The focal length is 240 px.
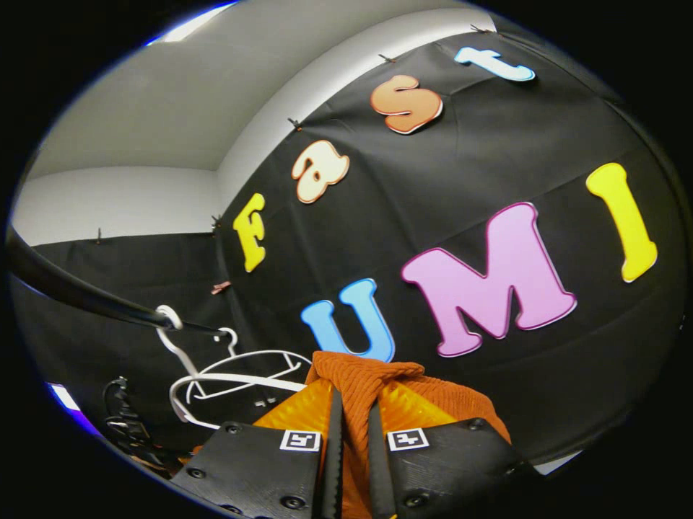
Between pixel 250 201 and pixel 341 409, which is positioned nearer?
pixel 341 409

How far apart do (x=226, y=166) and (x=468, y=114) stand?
219.9 cm

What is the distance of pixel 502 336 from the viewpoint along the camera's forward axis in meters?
0.376

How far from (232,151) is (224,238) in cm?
143.9

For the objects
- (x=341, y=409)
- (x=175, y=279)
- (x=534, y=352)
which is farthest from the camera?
(x=175, y=279)

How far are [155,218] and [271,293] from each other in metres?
1.574

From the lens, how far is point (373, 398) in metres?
0.097

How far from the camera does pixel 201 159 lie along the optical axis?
1.862m

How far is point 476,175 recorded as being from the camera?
1.356 feet

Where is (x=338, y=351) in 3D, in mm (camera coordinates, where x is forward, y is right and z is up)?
(627, -25, -304)

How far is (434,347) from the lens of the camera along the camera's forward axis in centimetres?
46.6

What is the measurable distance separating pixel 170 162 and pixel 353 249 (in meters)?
2.449

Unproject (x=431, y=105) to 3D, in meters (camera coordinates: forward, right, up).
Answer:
(0.458, 0.225, 0.474)

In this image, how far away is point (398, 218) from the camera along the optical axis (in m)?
0.529

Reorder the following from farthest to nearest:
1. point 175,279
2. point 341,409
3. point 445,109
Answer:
point 175,279
point 445,109
point 341,409

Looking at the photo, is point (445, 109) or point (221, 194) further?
point (221, 194)

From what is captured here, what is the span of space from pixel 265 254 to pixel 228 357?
0.550 metres

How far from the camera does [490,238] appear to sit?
15.75 inches

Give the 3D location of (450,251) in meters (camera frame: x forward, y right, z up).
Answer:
(0.453, 0.220, 0.021)

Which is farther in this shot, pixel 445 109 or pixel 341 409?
pixel 445 109

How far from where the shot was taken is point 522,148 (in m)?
0.337

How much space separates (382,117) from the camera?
0.552 meters

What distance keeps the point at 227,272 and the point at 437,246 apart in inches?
38.94
